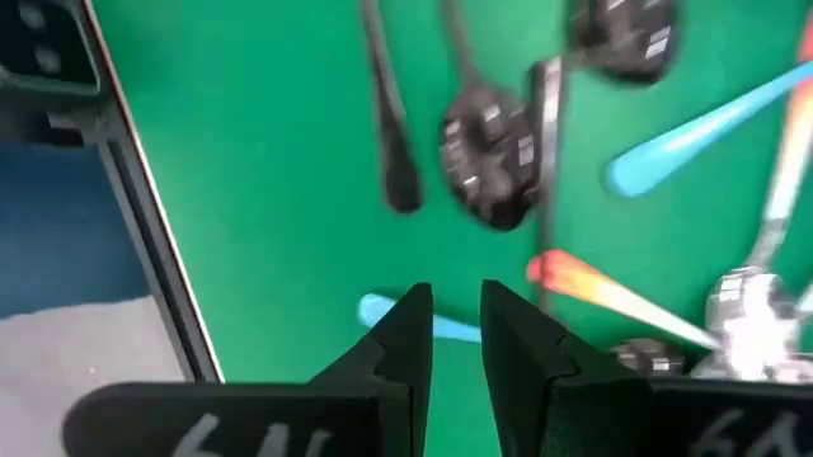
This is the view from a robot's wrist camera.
Q: Fingertips: closer than 0.15 metres to the light blue spoon at (450, 329)? Yes or no?
A: Yes.
